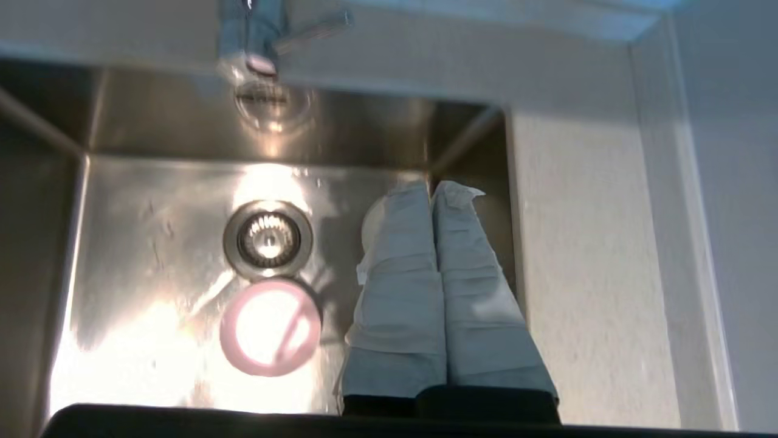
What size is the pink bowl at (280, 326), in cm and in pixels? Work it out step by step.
True span ~ 13.7 cm
Edge pixels: (219, 333), (320, 323)
Span in pixels = sqrt((320 - 219)**2 + (333 - 323)**2) = 101 px
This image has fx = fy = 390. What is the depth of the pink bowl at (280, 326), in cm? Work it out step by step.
Distance from the camera = focal length * true span / span in pixels = 390 * 13.7 / 101 = 52.9 cm
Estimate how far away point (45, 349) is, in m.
0.474
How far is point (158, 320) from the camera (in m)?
0.520
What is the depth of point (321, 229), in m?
0.585
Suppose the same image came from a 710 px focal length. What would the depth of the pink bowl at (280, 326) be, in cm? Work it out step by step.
Distance from the camera = focal length * true span / span in pixels = 710 * 13.7 / 101 = 96.3 cm
